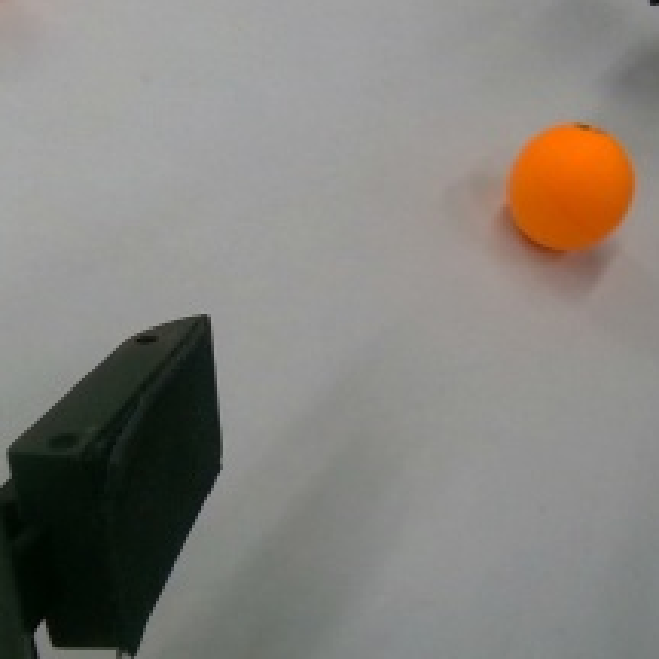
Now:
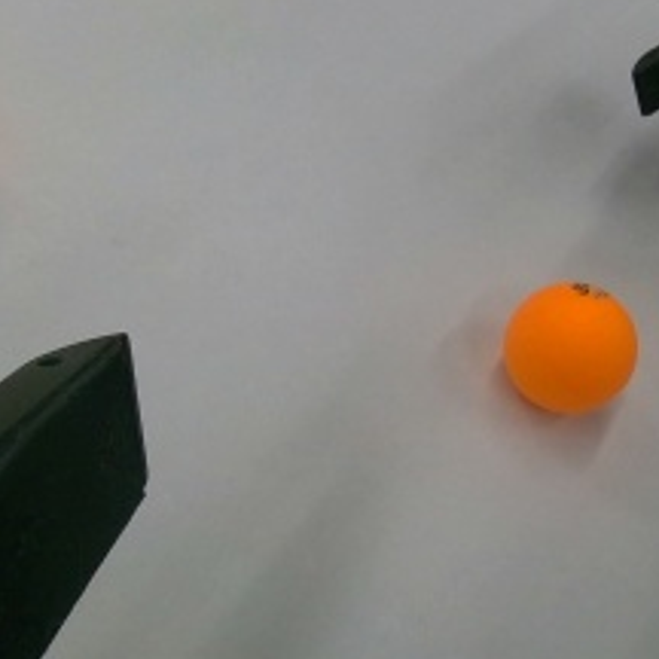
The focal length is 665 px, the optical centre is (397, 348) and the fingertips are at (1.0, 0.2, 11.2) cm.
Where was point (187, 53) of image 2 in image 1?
out of view
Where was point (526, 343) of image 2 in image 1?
[529, 176]
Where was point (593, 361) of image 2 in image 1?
[592, 196]
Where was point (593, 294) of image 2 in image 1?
[592, 131]
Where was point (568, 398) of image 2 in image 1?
[569, 233]
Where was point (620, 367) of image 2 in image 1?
[618, 201]
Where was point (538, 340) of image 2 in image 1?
[541, 172]
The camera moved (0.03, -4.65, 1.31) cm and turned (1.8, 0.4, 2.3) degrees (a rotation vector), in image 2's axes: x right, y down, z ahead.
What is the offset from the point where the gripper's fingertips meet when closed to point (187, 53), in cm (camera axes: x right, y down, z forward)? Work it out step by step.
Match in image 1: out of view, so can't triangulate
Estimated depth: about 27.2 cm
Right of the camera = (x - centre x) * depth / focal length = (187 - 397) * 27.2 / 665 = -8.6 cm
Down from the camera = (y - centre y) * depth / focal length = (53 - 348) * 27.2 / 665 = -12.1 cm
From the fingertips = (right, down, depth) - fingertips = (-8.6, -12.1, 27.2) - (1.0, 0.2, 11.2) = (-9.6, -12.3, 16.0) cm
Between the fingers? no
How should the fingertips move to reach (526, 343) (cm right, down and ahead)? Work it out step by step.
Match in image 1: (529, 176)
Lens distortion: small
With the camera's turn undone = (529, 176) rotated by (-1.8, -0.4, -2.3) degrees = (517, 193)
Shift in y = 193 - 343 = -150 px
Pixels from centre = 193 - 348 = -155 px
Depth = (focal length * move down - pixels from centre * move ahead) / shift = (665 * (-4.65) - (-155) * 1.31) / (-150) = (-3092.25 - (-203.05)) / (-150) = -2889.2 / (-150) = 19.3 cm
Right of the camera = (x - centre x) * depth / focal length = (526 - 397) * 19.3 / 665 = 3.7 cm
Down from the camera = (y - centre y) * depth / focal length = (343 - 348) * 19.3 / 665 = -0.1 cm
From the fingertips = (right, down, depth) - fingertips = (3.7, -0.1, 19.3) - (1.0, 0.2, 11.2) = (2.7, -0.3, 8.1) cm
Between the fingers? no
